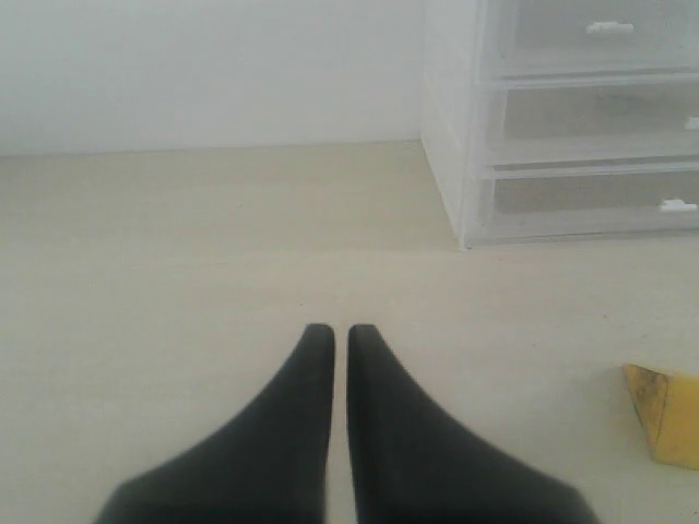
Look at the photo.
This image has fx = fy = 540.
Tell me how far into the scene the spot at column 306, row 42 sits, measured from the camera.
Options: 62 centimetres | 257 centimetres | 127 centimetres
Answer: 62 centimetres
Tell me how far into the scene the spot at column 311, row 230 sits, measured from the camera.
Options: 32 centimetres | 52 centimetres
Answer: 52 centimetres
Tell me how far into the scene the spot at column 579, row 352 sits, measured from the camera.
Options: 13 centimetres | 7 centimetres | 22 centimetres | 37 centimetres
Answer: 37 centimetres
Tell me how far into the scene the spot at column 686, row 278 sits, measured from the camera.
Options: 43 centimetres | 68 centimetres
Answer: 43 centimetres
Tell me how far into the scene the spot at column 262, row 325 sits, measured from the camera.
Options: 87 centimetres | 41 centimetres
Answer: 41 centimetres
